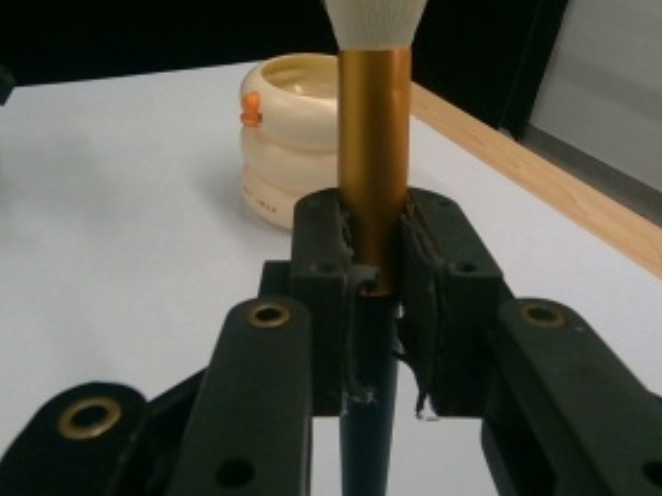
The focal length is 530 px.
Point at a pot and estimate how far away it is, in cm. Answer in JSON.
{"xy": [297, 133], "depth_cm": 31.8}
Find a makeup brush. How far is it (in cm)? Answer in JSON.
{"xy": [374, 150], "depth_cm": 9.2}
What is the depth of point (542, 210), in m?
0.418
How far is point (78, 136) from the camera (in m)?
0.448
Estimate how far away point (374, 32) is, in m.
0.086
